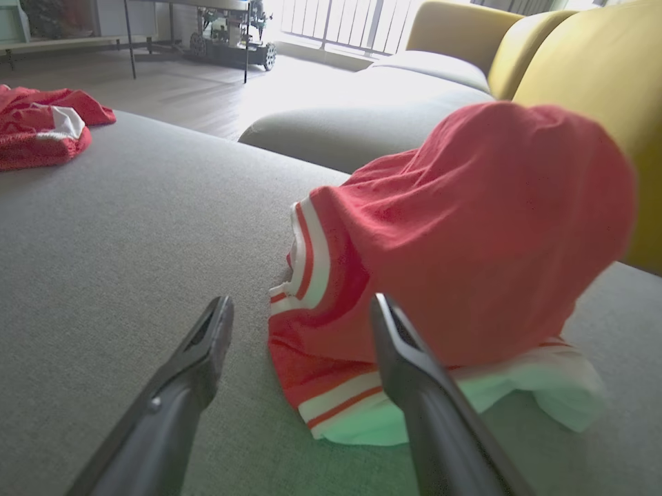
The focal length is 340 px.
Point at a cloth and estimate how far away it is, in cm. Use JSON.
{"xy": [474, 226], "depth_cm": 12.3}
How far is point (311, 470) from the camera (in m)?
0.151
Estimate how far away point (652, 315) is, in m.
0.276
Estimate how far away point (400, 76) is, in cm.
116.7
